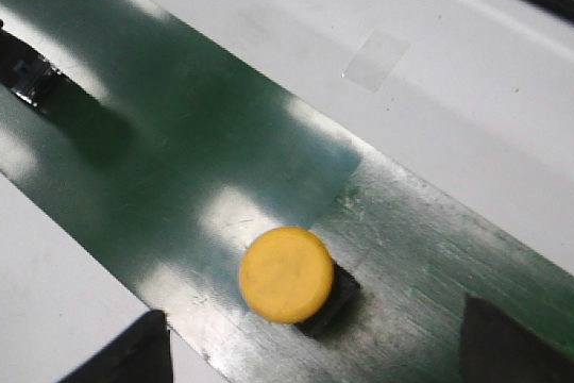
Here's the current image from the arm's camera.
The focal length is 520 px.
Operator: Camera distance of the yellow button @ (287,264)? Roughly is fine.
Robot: Roughly 21 centimetres.
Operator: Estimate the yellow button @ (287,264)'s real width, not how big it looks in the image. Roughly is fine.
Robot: About 4 centimetres.
